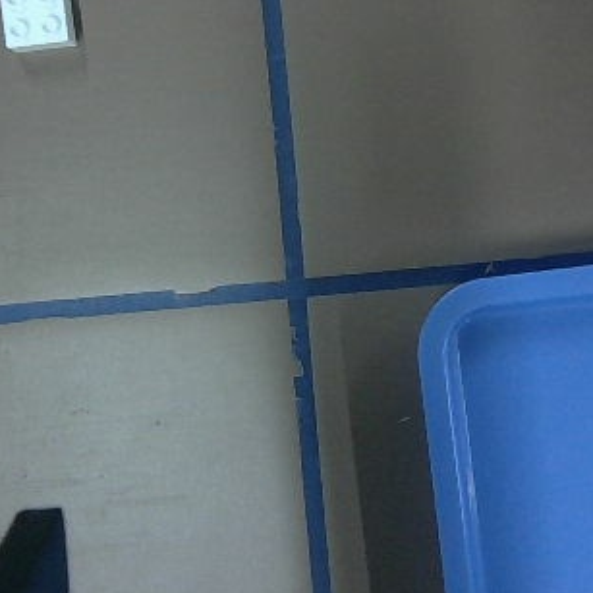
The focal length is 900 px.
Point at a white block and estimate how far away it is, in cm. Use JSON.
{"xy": [37, 14], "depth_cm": 44.9}
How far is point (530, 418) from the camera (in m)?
0.47
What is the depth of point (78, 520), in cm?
47.4
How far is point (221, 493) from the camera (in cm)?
47.3
